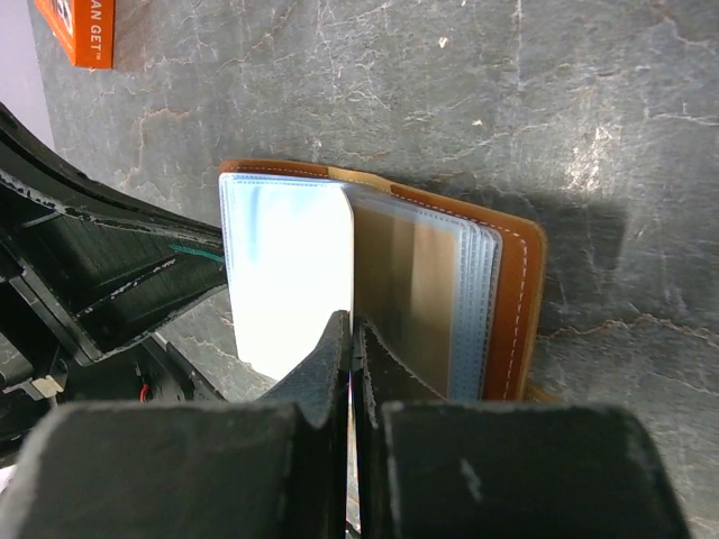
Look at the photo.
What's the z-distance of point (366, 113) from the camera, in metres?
0.153 m, roughly.
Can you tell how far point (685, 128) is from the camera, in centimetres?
9.2 cm or so.
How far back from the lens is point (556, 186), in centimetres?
I'd say 11.3 cm.
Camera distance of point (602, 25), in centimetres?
The depth is 9.8 cm.
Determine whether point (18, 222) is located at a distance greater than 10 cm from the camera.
yes
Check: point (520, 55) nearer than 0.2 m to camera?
yes
